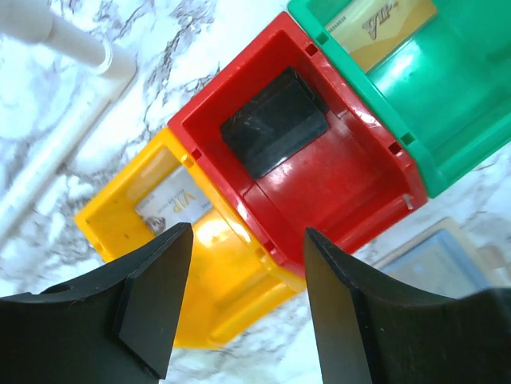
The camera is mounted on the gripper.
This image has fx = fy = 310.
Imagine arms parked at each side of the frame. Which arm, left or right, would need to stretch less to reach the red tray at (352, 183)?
right

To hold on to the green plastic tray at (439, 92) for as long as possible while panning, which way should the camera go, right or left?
right

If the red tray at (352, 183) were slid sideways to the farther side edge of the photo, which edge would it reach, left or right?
left

